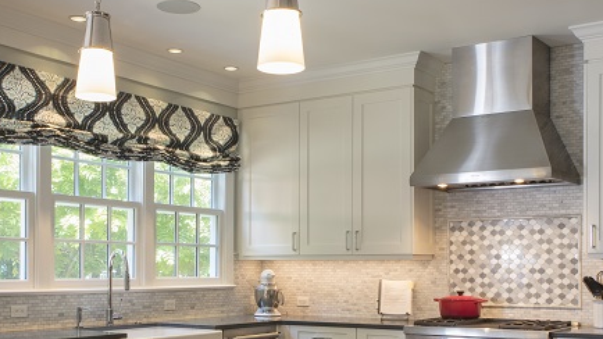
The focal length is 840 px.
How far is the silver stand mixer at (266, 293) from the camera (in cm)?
659.0
